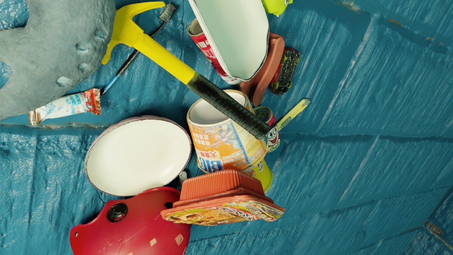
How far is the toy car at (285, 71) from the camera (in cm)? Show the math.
Edge pixels: (295, 49), (276, 95)
True size ≈ 10.9 cm
Size in pixels = √((295 - 276)² + (95 - 49)²) = 50 px
Focal length ≈ 320 px
Depth = focal length · true size / size in pixels = 320 · 10.9 / 50 = 69.8 cm
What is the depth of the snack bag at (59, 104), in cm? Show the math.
Edge pixels: (28, 113), (100, 100)
True size ≈ 11.3 cm
Size in pixels = √((100 - 28)² + (113 - 100)²) = 73 px
Depth = focal length · true size / size in pixels = 320 · 11.3 / 73 = 49.5 cm
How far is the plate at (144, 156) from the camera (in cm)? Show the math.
Edge pixels: (86, 156), (189, 156)
True size ≈ 19.2 cm
Size in pixels = 189 - 86 = 103 px
Depth = focal length · true size / size in pixels = 320 · 19.2 / 103 = 59.7 cm
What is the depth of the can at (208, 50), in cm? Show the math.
Edge pixels: (190, 23), (234, 84)
True size ≈ 13.5 cm
Size in pixels = √((234 - 190)² + (84 - 23)²) = 75 px
Depth = focal length · true size / size in pixels = 320 · 13.5 / 75 = 57.6 cm
